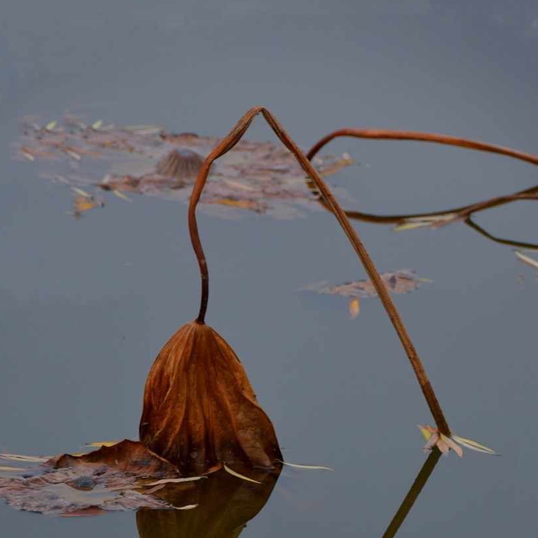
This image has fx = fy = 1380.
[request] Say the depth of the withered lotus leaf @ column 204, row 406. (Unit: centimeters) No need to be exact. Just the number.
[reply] 199
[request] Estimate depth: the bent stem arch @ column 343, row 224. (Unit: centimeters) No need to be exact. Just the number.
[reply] 208
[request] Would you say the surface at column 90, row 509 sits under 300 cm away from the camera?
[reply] Yes.
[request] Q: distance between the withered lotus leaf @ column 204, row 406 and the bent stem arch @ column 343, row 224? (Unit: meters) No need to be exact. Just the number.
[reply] 0.35
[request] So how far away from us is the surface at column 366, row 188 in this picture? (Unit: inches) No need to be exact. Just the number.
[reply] 119
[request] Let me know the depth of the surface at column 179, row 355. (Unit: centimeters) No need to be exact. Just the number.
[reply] 197
